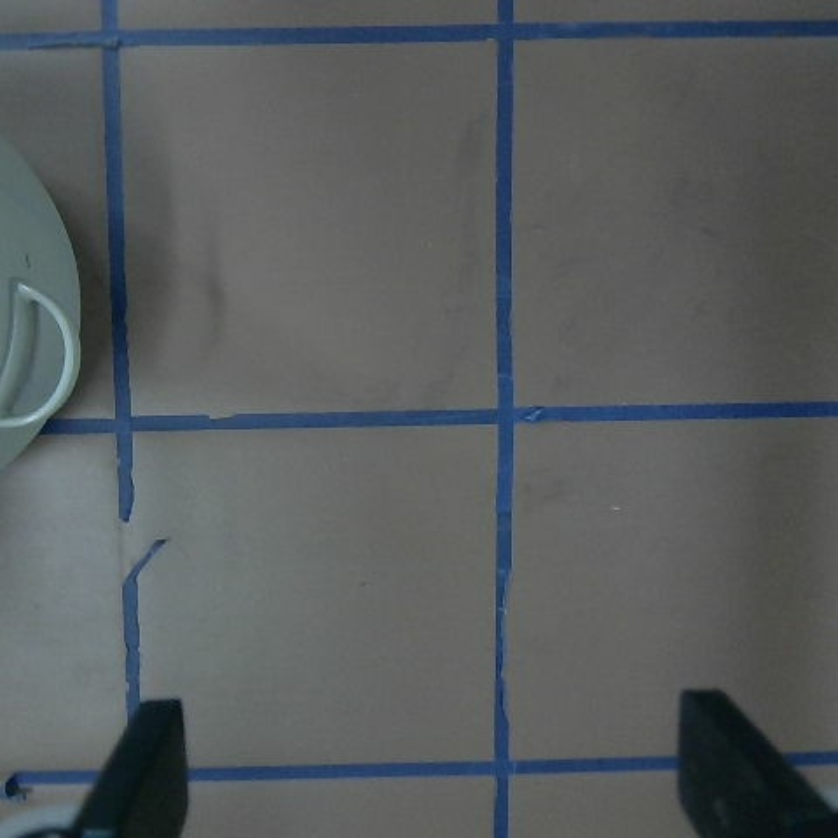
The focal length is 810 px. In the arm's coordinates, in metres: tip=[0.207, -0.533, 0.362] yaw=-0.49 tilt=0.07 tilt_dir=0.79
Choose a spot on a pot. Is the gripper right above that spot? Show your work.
Pot: pixel (23, 264)
Spot straight below the gripper: (379, 491)
Error right in the picture ≈ -0.177 m
Error up in the picture ≈ 0.130 m
Picture right, in the arm's axes = (cos(yaw), sin(yaw)) = (cos(-0.49), sin(-0.49)) = (0.882, -0.471)
Picture up, in the arm's axes = (-sin(yaw), cos(yaw)) = (0.471, 0.882)
Move = error right × picture right + error up × picture up = -0.177 × (0.882, -0.471) + 0.130 × (0.471, 0.882) = (-0.095, 0.198) m
Goal = tip + move = (0.207, -0.533) + (-0.095, 0.198) = (0.112, -0.335) m
Length of the move = √((-0.095)² + 0.198²) = 0.220 m
Lined up (within 0.02 m)? 0.220 ≥ 0.02, so no
